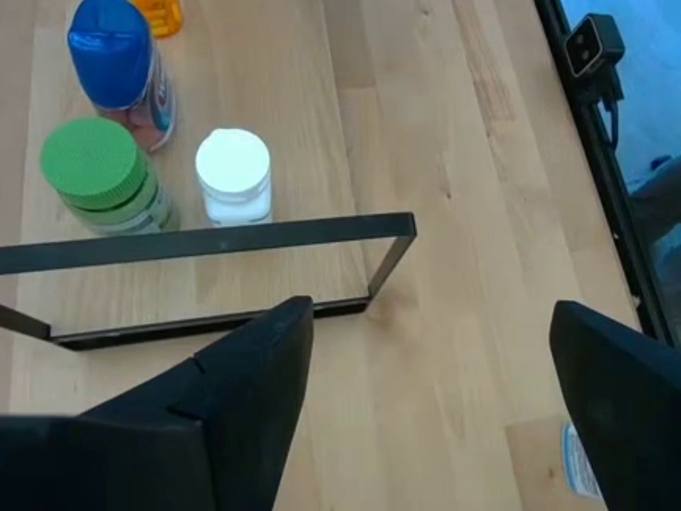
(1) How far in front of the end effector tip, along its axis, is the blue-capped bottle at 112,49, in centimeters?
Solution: It's 19.8 cm.
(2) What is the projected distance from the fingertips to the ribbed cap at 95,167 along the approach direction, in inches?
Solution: The ribbed cap at 95,167: 5.8 in.
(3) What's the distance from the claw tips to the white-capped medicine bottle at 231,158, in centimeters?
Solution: My estimate: 20.2 cm.
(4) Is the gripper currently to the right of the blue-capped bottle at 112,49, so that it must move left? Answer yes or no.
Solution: Yes
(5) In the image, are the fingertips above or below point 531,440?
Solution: In the image, the fingertips are above point 531,440.
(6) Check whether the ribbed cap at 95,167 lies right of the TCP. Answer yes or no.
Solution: No
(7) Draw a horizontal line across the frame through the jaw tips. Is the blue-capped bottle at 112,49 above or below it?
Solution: In the frame, the blue-capped bottle at 112,49 is above the jaw tips.
